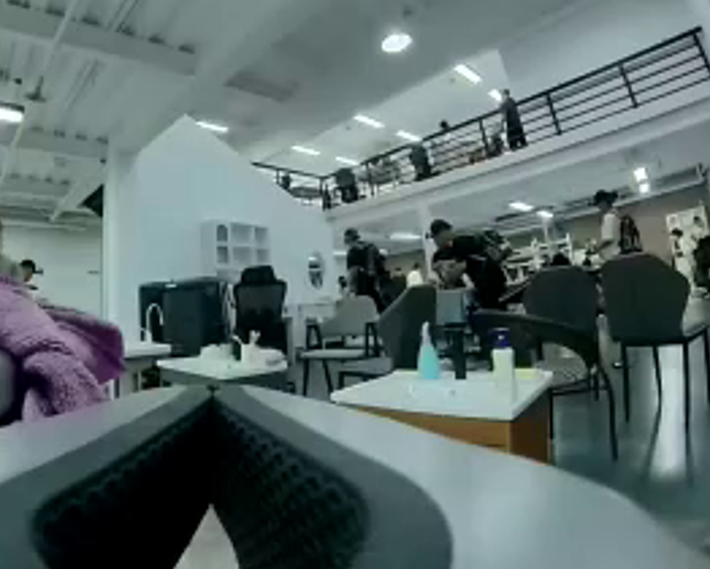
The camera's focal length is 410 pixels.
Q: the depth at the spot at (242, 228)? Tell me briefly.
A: The camera is 520 centimeters from the spot at (242, 228).
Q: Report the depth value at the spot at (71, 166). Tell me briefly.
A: Roughly 395 centimeters.
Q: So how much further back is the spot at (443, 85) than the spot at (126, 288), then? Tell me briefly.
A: Just about 358 centimeters.
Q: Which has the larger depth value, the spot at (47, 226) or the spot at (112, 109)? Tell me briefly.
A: Probably the spot at (47, 226).
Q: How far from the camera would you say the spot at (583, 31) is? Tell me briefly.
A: The camera is 553 centimeters from the spot at (583, 31).
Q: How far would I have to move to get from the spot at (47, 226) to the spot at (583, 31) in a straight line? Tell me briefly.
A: Just about 857 centimeters.
